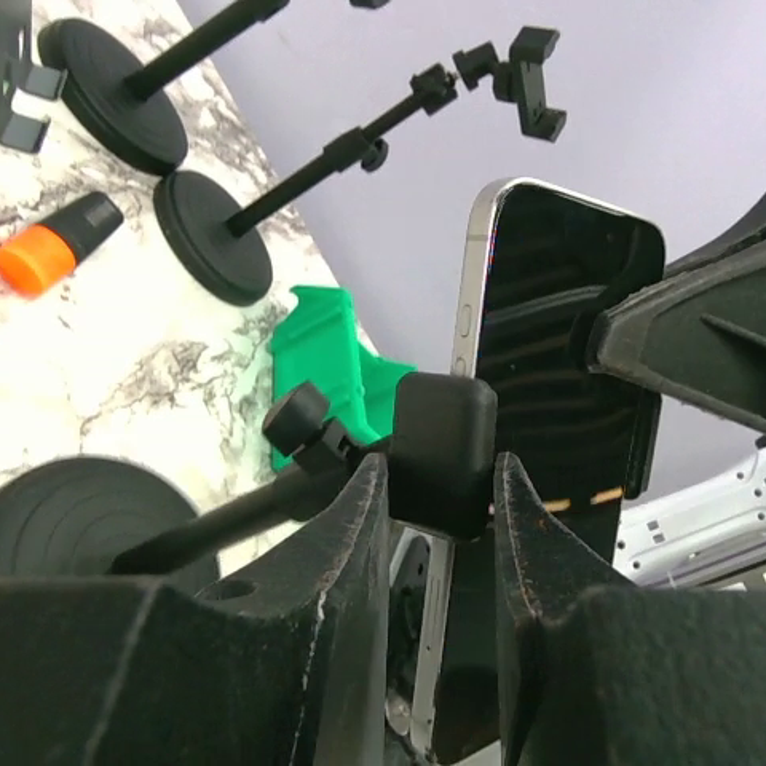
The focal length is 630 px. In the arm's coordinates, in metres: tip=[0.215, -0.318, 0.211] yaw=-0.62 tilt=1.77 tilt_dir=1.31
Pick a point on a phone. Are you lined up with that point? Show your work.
Phone: pixel (556, 256)
Spot straight below the gripper: left of the image
Error right in the image ≈ -0.023 m, ignoring height (the point only appears right of the landing spot because of the viewpoint)
Error up in the image ≈ 0.033 m
Image right, in the arm's axes = (cos(yaw), sin(yaw)) = (cos(-0.62), sin(-0.62)) = (0.814, -0.581)
Image up, in the arm's axes = (-sin(yaw), cos(yaw)) = (0.581, 0.814)
Move = error right × image right + error up × image up = -0.023 × (0.814, -0.581) + 0.033 × (0.581, 0.814) = (0.000, 0.040) m
New position = tip + move = (0.215, -0.318) + (0.000, 0.040) = (0.215, -0.278) m
Distance to move = √(0.000² + 0.040²) = 0.040 m
Lined up (within 0.02 m)? 0.040 ≥ 0.02, so no
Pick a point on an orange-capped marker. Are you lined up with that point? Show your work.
Orange-capped marker: pixel (45, 251)
Spot straight below the gripper: left of the image
Error right in the image ≈ -0.110 m, ignoring height (the point only appears right of the landing spot because of the viewpoint)
Error up in the image ≈ 0.182 m
Image right, in the arm's axes = (cos(yaw), sin(yaw)) = (cos(-0.62), sin(-0.62)) = (0.814, -0.581)
Image up, in the arm's axes = (-sin(yaw), cos(yaw)) = (0.581, 0.814)
Move = error right × image right + error up × image up = -0.110 × (0.814, -0.581) + 0.182 × (0.581, 0.814) = (0.016, 0.212) m
New position = tip + move = (0.215, -0.318) + (0.016, 0.212) = (0.231, -0.106) m
Distance to move = √(0.016² + 0.212²) = 0.213 m
Lined up (within 0.02 m)? 0.213 ≥ 0.02, so no
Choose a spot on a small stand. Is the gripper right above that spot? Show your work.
Small stand: pixel (211, 235)
Spot straight below the gripper: left of the image
Error right in the image ≈ -0.077 m, ignoring height (the point only appears right of the landing spot because of the viewpoint)
Error up in the image ≈ 0.340 m
Image right, in the arm's axes = (cos(yaw), sin(yaw)) = (cos(-0.62), sin(-0.62)) = (0.814, -0.581)
Image up, in the arm's axes = (-sin(yaw), cos(yaw)) = (0.581, 0.814)
Move = error right × image right + error up × image up = -0.077 × (0.814, -0.581) + 0.340 × (0.581, 0.814) = (0.135, 0.321) m
New position = tip + move = (0.215, -0.318) + (0.135, 0.321) = (0.350, 0.003) m
Distance to move = √(0.135² + 0.321²) = 0.348 m
Lined up (within 0.02 m)? 0.348 ≥ 0.02, so no
